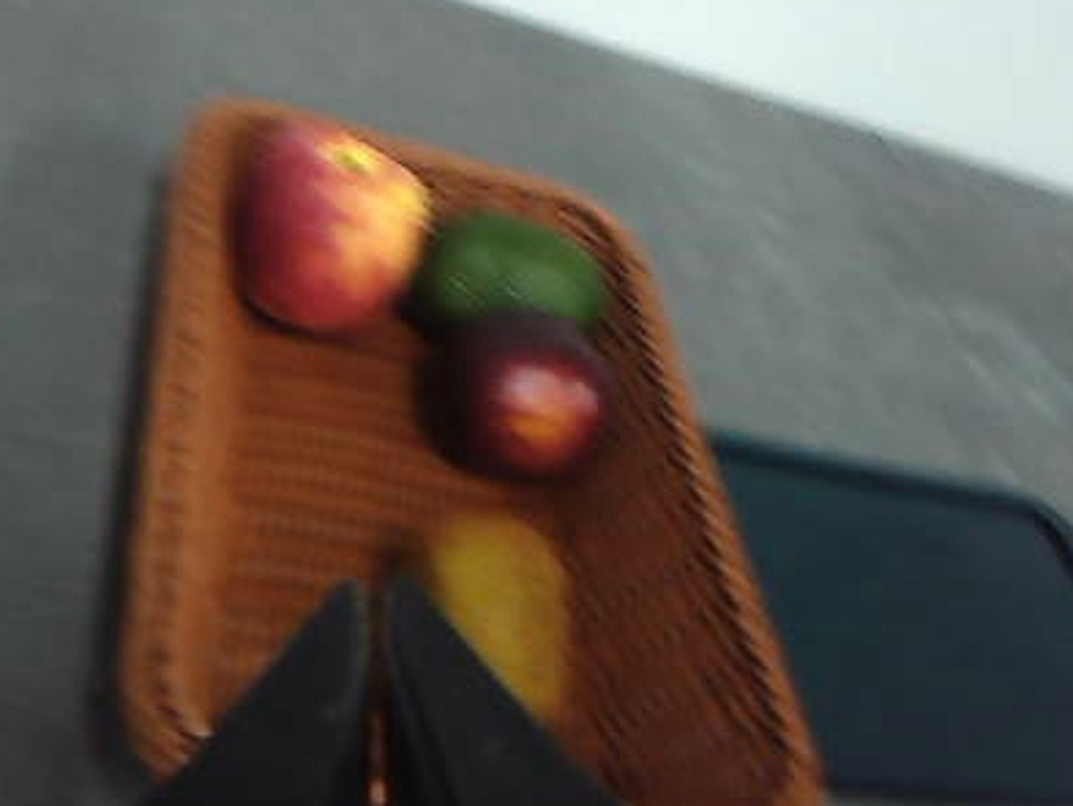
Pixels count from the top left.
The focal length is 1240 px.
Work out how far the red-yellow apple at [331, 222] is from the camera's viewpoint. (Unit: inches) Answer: 17 inches
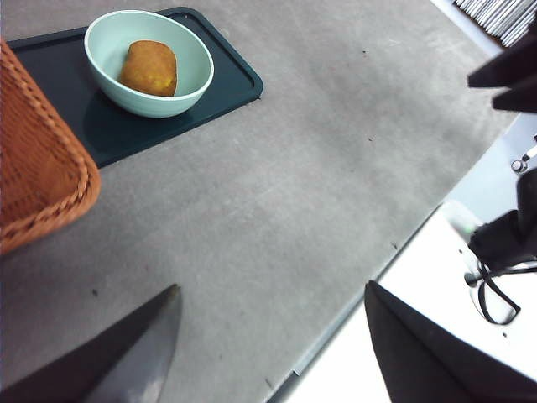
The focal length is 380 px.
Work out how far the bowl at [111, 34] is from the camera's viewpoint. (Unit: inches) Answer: 15 inches
